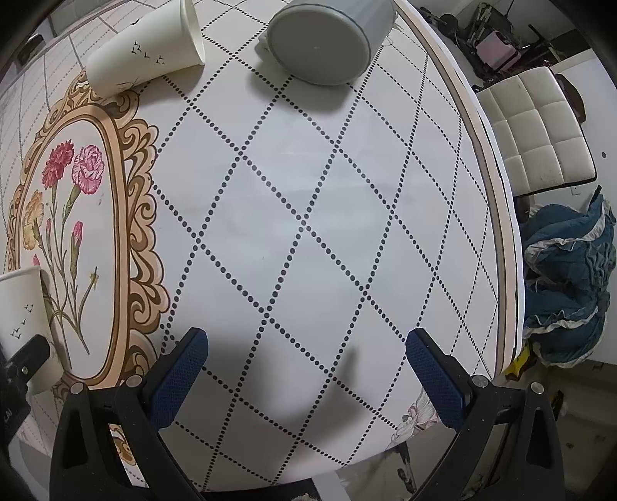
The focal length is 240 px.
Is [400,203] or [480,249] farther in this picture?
[480,249]

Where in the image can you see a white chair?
(536,131)

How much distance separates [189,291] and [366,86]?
218mm

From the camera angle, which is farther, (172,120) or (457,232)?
(457,232)

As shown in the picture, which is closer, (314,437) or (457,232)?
(314,437)

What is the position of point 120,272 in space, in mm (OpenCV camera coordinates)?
(-125, 8, 124)

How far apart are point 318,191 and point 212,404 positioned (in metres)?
0.166

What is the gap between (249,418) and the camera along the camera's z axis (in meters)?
0.141

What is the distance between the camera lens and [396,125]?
6.67 inches

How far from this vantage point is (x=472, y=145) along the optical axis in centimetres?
19.3

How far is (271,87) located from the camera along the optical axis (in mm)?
146

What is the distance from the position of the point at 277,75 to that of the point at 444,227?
189mm

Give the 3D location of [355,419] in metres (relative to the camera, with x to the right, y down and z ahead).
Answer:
(0.040, 0.129, 0.159)

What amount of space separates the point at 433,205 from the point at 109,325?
269 mm

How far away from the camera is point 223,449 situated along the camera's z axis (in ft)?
0.445

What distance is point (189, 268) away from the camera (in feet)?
0.444

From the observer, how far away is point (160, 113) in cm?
12.8

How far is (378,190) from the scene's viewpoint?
0.537 ft
